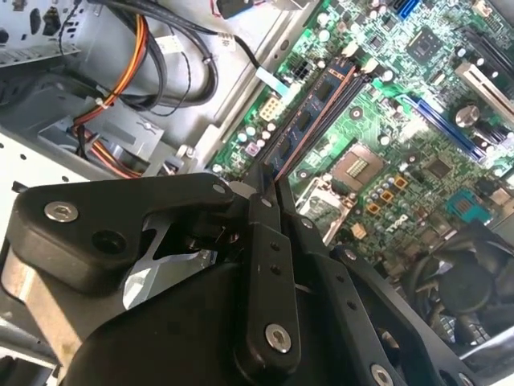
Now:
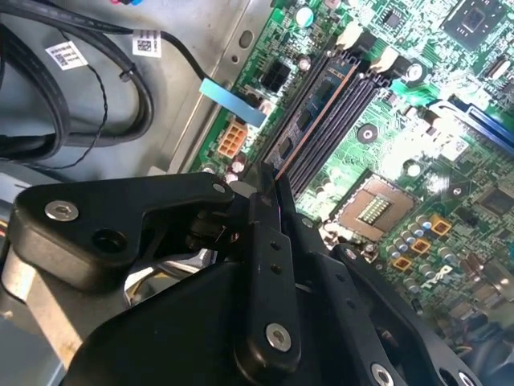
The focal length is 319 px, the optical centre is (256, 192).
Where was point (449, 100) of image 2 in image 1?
[408, 94]
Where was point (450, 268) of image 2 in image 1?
[406, 217]
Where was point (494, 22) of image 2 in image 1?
[435, 50]
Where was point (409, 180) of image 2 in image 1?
[381, 148]
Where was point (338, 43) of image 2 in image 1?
[343, 53]
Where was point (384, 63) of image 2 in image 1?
[369, 67]
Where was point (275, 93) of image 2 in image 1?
[301, 81]
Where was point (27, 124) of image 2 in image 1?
[130, 87]
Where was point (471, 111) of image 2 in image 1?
[420, 103]
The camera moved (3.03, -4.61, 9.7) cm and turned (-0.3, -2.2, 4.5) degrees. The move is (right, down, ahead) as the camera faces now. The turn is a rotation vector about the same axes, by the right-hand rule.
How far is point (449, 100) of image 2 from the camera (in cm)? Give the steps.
In image 1: (408, 94)
Lens distortion: small
Corrected for the turn = (408, 94) rotated by (0.3, 2.2, -4.5) degrees = (415, 78)
Parallax in x = 415 − 449 = -34 px
Pixels from centre = 415 − 256 = 159 px
Depth = (focal length × move right − pixels from centre × move ahead) / parallax = (319 × 3.03 − 159 × 9.7) / (-34) = (966.57 − 1542.3) / (-34) = -575.73 / (-34) = 16.9 cm
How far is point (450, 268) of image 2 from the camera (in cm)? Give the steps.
In image 1: (406, 217)
Lens distortion: small
Corrected for the turn = (406, 217) rotated by (0.3, 2.2, -4.5) degrees = (423, 203)
Parallax in y = 203 − 268 = -65 px
Pixels from centre = 203 − 192 = 11 px
Depth = (focal length × move down − pixels from centre × move ahead) / parallax = (319 × (-4.61) − 11 × 9.7) / (-65) = (-1470.59 − 106.7) / (-65) = -1577.29 / (-65) = 24.3 cm
